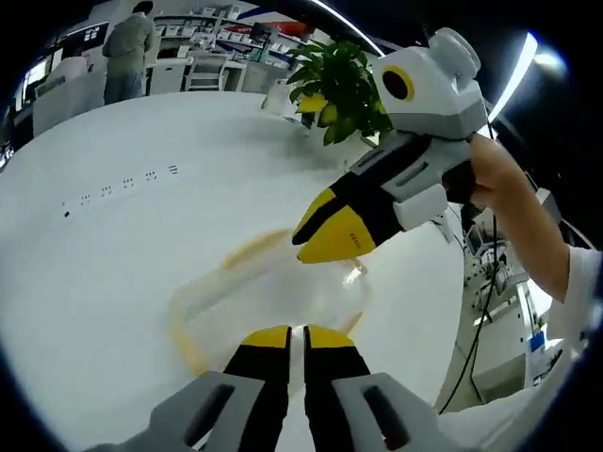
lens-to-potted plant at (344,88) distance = 31.9 centimetres.
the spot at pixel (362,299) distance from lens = 26.8 centimetres.
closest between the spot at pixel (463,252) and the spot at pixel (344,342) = The spot at pixel (344,342).
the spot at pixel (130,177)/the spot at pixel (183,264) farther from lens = The spot at pixel (130,177).
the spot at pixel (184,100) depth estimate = 50.2 centimetres.
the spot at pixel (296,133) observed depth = 57.7 centimetres.
